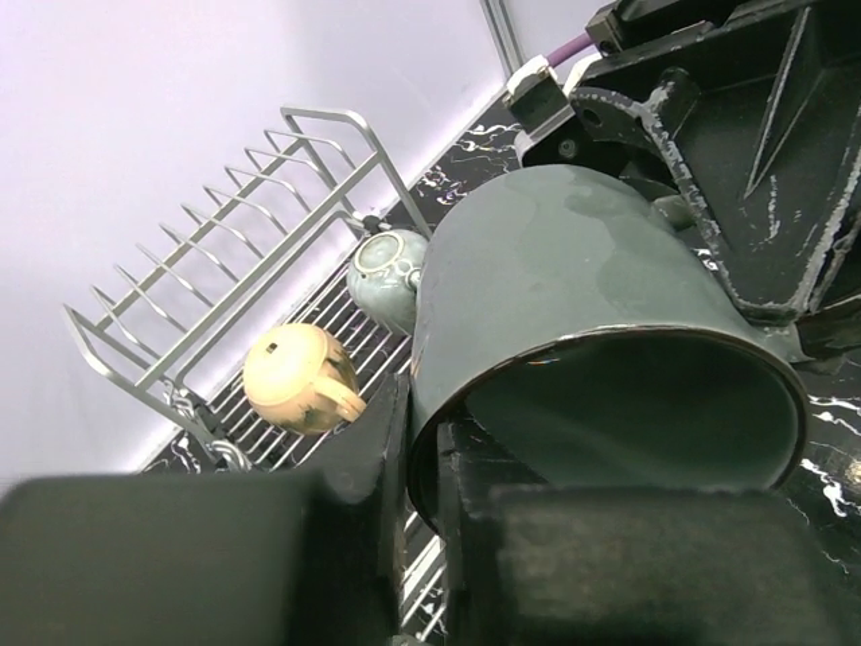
In the image, the sideways direction toward the beige cup for the gripper is left.
Relative to the mug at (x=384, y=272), the gripper is on the right.
The vertical direction in the picture that takes the mug to the beige cup is down.
